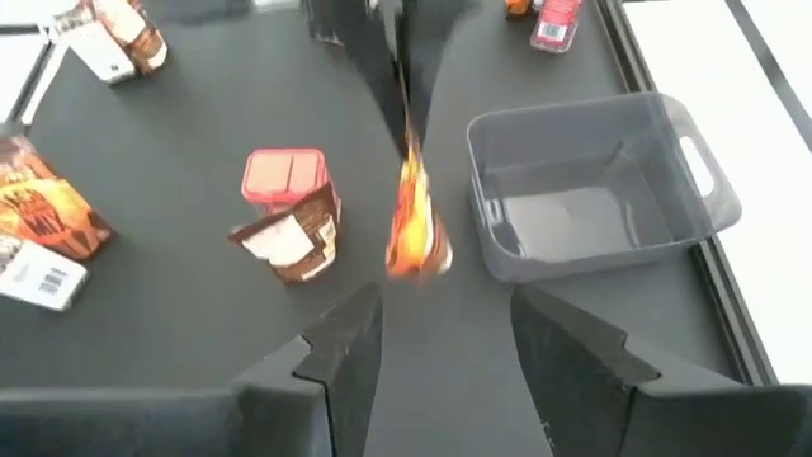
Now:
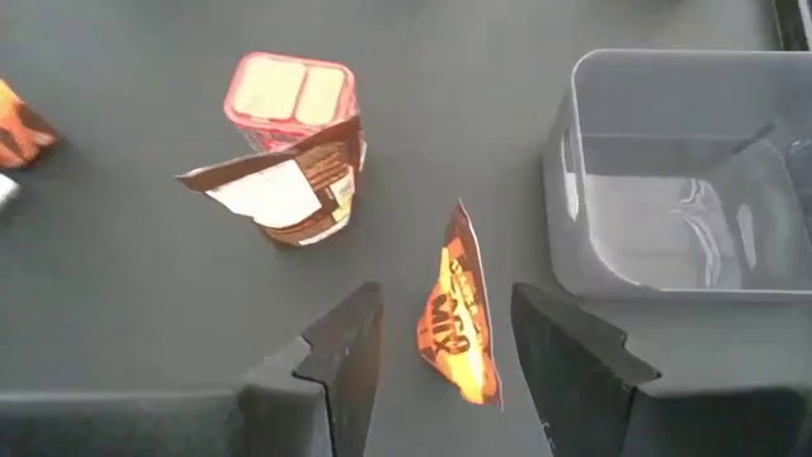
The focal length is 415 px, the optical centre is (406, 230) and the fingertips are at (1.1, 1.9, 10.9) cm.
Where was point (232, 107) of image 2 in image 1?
[246, 189]
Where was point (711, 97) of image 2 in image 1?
[573, 131]
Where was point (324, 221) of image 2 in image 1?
[317, 257]
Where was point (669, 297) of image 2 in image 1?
[572, 268]
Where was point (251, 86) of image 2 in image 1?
[258, 173]
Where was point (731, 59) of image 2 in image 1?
[581, 106]
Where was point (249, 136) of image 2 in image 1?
[258, 207]
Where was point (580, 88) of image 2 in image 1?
[476, 142]
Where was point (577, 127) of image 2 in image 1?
[475, 169]
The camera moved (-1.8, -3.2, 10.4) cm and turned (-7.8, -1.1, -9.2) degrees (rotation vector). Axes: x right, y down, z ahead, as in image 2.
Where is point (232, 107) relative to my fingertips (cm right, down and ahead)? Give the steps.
In image 1: (246, 189)
Lens distortion: small
Without the rotation = (246, 189) rotated by (7.8, 1.1, 9.2) degrees = (264, 106)
Parallax in x = 264 - 232 = 32 px
Pixels from centre = 264 - 406 = -142 px
Depth = (focal length × move right - pixels from centre × move ahead) / parallax = (415 × (-1.8) - (-142) × 10.4) / 32 = (-747 - (-1476.8)) / 32 = 729.8 / 32 = 22.8 cm
Right of the camera = (x - centre x) × depth / focal length = (232 - 406) × 22.8 / 415 = -9.6 cm
Down from the camera = (y - centre y) × depth / focal length = (107 - 230) × 22.8 / 415 = -6.8 cm
From the fingertips = (right, down, depth) - fingertips = (-9.6, -6.8, 22.8) - (1.1, 1.9, 10.9) = (-10.7, -8.7, 11.9) cm
Between the fingers? no
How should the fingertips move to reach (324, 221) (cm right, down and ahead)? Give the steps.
In image 1: (317, 257)
Lens distortion: small
Without the rotation = (317, 257) rotated by (7.8, 1.1, 9.2) degrees = (326, 187)
Parallax in y = 187 - 221 = -34 px
Pixels from centre = 187 - 230 = -43 px
Depth = (focal length × move down - pixels from centre × move ahead) / parallax = (415 × (-3.2) - (-43) × 10.4) / (-34) = (-1328 - (-447.2)) / (-34) = -880.8 / (-34) = 25.9 cm
Right of the camera = (x - centre x) × depth / focal length = (324 - 406) × 25.9 / 415 = -5.1 cm
Down from the camera = (y - centre y) × depth / focal length = (221 - 230) × 25.9 / 415 = -0.6 cm
From the fingertips = (right, down, depth) - fingertips = (-5.1, -0.6, 25.9) - (1.1, 1.9, 10.9) = (-6.2, -2.5, 15.0) cm
Between the fingers? no
